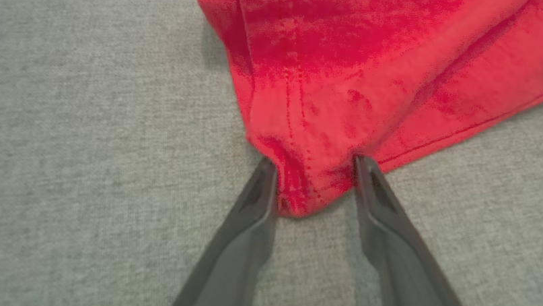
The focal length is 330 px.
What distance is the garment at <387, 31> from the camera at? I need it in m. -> 0.118 m
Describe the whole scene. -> A piece of red fabric with visible stitching lies across the upper part of the view, on a plain grey woven-looking surface. Two dark gripper fingers reach in from the bottom, one on each side of a bunched-up part of the fabric.
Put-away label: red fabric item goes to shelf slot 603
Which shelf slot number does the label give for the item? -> The label gives shelf slot 603.
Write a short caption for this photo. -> A gripper's two dark fingers hold the corner of a red piece of fabric over a grey surface.
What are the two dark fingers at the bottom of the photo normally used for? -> Gripping and holding objects
